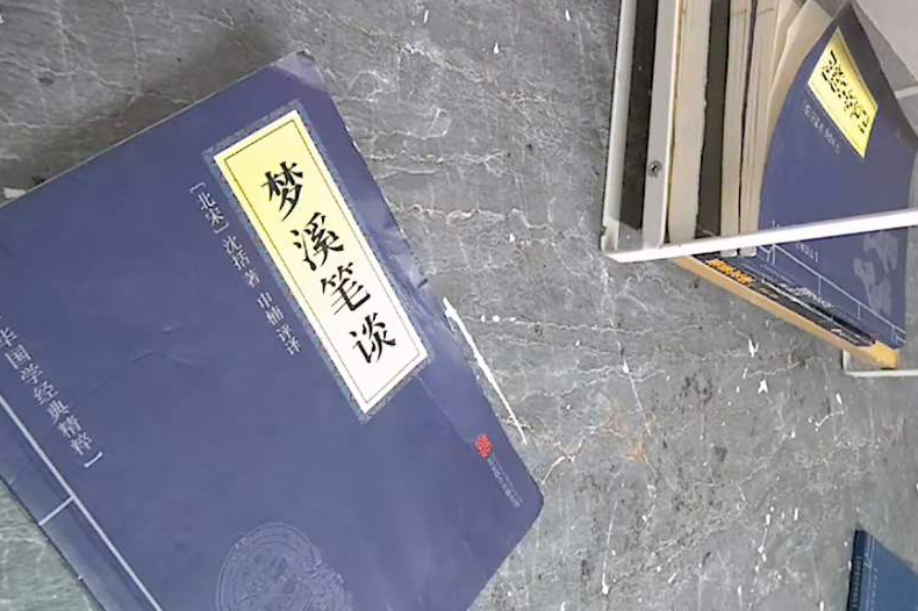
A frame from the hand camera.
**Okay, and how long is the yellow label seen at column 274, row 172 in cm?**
9.4

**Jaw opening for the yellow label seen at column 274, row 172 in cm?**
3.0

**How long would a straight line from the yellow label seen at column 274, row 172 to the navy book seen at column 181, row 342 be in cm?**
5.6

